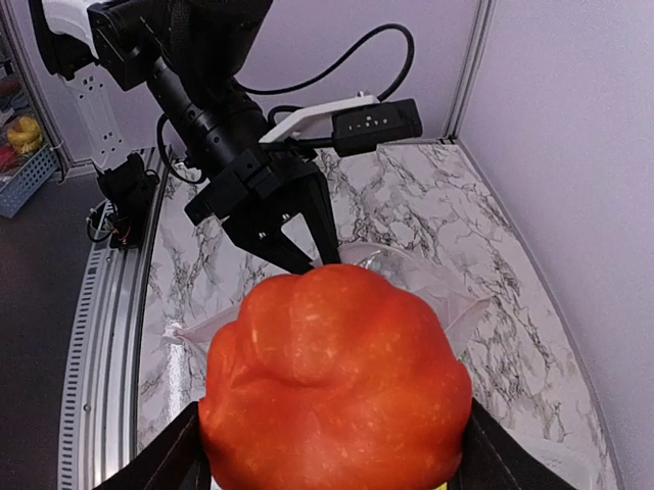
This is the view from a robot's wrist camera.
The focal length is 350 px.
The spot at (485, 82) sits 70.1 centimeters from the camera.
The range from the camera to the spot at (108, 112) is 44.3 centimeters.
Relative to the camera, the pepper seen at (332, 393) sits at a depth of 7.1 centimeters.
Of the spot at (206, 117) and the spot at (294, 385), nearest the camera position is the spot at (294, 385).
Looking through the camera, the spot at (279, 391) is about 7.4 centimeters away.
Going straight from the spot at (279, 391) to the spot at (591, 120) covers 62.2 centimeters.
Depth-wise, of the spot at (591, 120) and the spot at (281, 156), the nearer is the spot at (281, 156).
